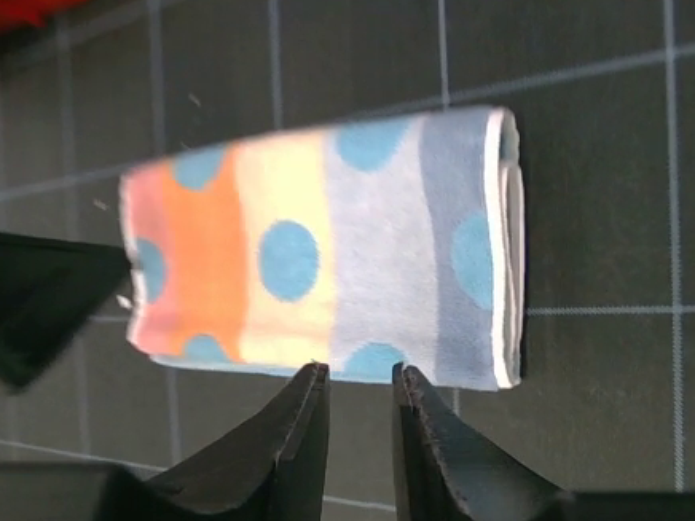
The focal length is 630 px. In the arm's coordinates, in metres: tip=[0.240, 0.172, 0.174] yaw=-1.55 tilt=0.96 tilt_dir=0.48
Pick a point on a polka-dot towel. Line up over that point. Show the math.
Polka-dot towel: pixel (354, 247)
Spot straight below the gripper: (558, 332)
Error right in the image ≈ -0.100 m
Error up in the image ≈ 0.040 m
Image right, in the arm's axes = (cos(yaw), sin(yaw)) = (cos(-1.55), sin(-1.55)) = (0.021, -1.000)
Image up, in the arm's axes = (-sin(yaw), cos(yaw)) = (1.000, 0.021)
Move = error right * image right + error up * image up = -0.100 * (0.021, -1.000) + 0.040 * (1.000, 0.021) = (0.038, 0.101) m
Target = tip + move = (0.240, 0.172) + (0.038, 0.101) = (0.278, 0.273) m
Length of the move = sqrt(0.038^2 + 0.101^2) = 0.108 m
Lined up before the move (within 0.02 m)? 0.108 >= 0.02, so no
